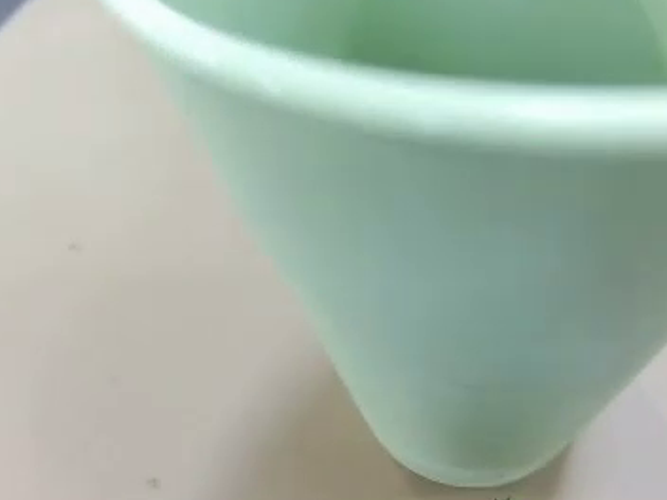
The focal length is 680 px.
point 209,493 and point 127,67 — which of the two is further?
point 127,67

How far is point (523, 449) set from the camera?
5.51 inches

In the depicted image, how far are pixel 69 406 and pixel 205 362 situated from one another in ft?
0.159

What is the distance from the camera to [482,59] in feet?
0.455

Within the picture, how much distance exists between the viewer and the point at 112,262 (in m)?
0.232

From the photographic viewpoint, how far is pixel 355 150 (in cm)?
5.7

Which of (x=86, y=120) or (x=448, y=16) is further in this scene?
(x=86, y=120)

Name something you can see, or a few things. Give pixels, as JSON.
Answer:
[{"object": "cup", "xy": [489, 184]}]

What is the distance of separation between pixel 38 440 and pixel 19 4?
2.139 m

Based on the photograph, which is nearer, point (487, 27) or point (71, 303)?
point (487, 27)

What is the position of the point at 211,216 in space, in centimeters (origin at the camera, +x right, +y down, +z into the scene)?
(-4.2, -1.2, 23.6)

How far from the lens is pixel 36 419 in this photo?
0.205m

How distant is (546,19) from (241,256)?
0.434 ft

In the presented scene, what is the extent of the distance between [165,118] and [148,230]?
53mm

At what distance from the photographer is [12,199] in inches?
10.13

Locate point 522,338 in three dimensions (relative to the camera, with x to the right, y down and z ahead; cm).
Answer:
(2.2, 1.0, 7.7)

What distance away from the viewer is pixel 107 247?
236 mm

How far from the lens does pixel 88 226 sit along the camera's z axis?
243 mm
